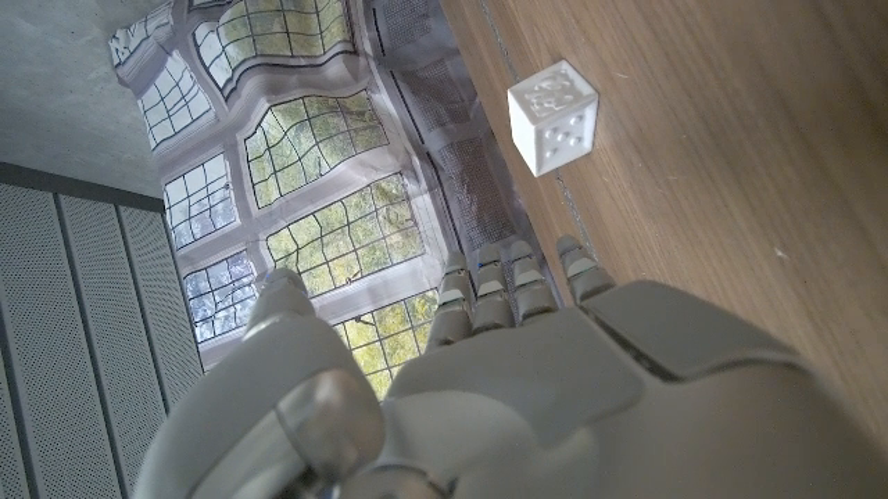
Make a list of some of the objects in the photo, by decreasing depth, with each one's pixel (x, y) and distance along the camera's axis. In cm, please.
1. window print curtain: [348, 146], 63.0 cm
2. white cube: [552, 111], 24.0 cm

